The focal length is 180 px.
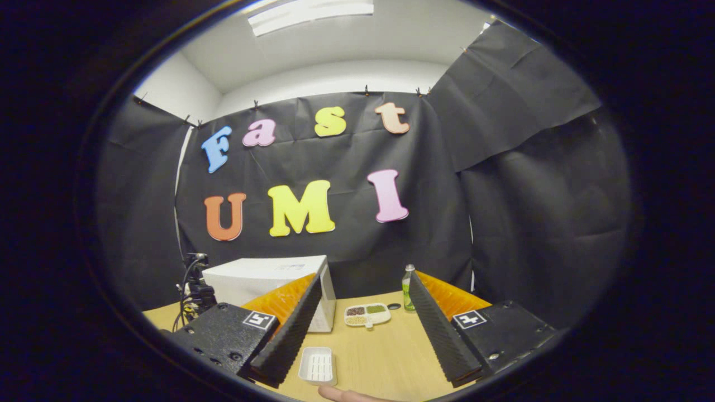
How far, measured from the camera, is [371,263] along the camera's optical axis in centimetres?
85.3

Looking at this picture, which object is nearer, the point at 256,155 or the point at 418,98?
the point at 256,155

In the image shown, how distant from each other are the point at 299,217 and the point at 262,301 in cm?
82.9

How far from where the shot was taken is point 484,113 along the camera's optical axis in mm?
599

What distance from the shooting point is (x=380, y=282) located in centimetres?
83.7

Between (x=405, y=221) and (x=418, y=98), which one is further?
(x=418, y=98)

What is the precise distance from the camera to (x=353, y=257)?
0.856 metres

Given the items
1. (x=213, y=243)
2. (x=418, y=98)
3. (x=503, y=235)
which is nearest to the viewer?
(x=503, y=235)

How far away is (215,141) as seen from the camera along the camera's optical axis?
0.892 meters

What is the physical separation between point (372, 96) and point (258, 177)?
0.967 metres

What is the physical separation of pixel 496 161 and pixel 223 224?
4.821 ft

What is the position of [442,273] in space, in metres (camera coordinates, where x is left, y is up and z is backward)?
(-0.460, -0.427, -0.834)

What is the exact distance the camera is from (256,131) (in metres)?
0.931

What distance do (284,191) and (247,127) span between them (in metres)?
0.627

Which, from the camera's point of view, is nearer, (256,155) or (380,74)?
(256,155)

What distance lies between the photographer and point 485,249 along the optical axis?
2.368ft

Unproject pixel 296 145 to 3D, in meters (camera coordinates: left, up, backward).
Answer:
(0.364, 0.400, -0.953)

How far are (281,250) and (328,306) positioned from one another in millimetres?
472

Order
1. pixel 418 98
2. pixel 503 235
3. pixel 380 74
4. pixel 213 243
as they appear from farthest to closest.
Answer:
pixel 380 74 > pixel 418 98 > pixel 213 243 > pixel 503 235

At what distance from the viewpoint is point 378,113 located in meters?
1.005

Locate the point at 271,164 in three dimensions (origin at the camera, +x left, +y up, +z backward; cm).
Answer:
(49.3, 26.4, -90.9)

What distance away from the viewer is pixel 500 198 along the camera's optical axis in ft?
2.062

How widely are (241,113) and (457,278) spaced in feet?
6.261
